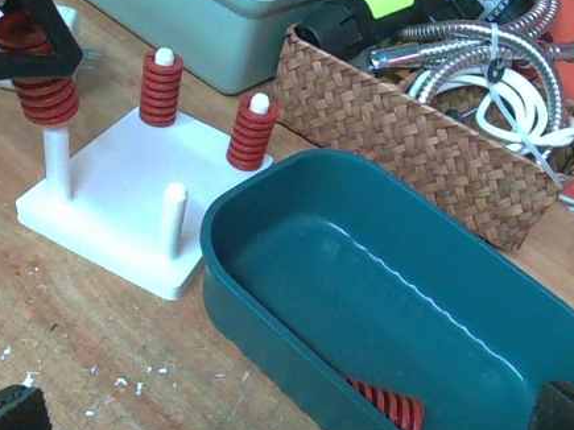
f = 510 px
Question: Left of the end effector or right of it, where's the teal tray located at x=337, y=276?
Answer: right

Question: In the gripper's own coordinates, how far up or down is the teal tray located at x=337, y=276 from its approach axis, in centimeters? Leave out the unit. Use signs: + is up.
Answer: -12.4

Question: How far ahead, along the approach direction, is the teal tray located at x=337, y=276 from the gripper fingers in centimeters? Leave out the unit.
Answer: 24.7

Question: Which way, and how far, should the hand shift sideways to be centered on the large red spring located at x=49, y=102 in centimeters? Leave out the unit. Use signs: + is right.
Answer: -12.6

